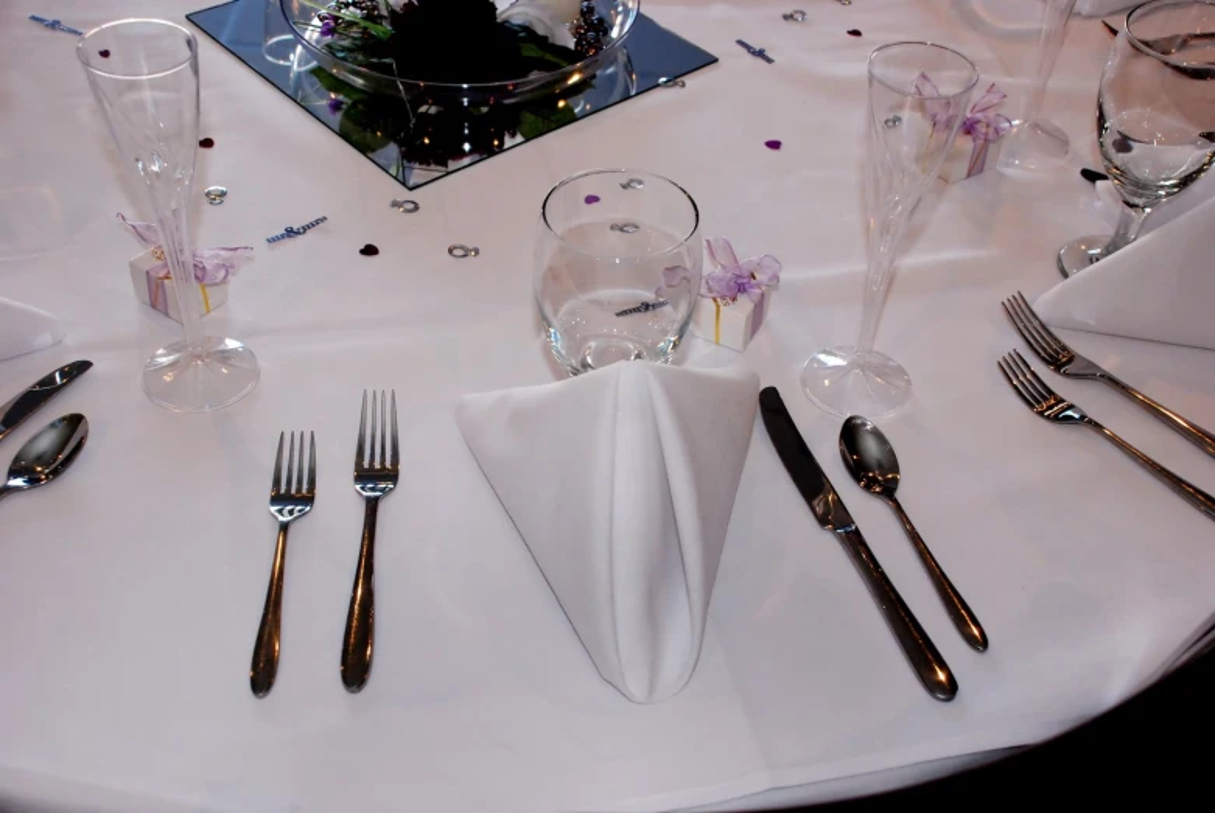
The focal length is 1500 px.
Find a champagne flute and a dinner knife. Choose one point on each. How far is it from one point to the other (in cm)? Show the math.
Champagne flute: at (167, 171), depth ~ 81.7 cm
Dinner knife: at (853, 546), depth ~ 81.8 cm
Offset in the image plane ~ 42.5 cm
Depth offset = 81.8 - 81.7 = 0.1 cm
Total distance = sqrt(offset in the image plane**2 + depth offset**2) = sqrt(42.5**2 + 0.1**2) = 42.5 cm
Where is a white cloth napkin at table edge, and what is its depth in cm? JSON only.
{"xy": [624, 502], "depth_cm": 75.5}
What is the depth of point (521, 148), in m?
1.125
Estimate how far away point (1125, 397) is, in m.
0.923
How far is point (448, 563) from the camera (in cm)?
80.6
